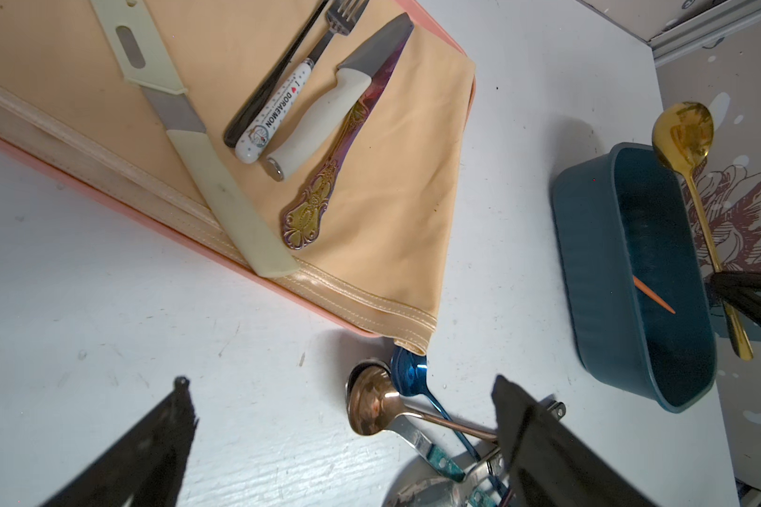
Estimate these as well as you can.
left or right of the jaws: the copper spoon seen at (677, 144)
[A] right
[B] left

A

Vertically, in the gripper's view, how far is the copper spoon seen at (677, 144) from the jaws' center line? (in millimetres)

Up by 9 mm

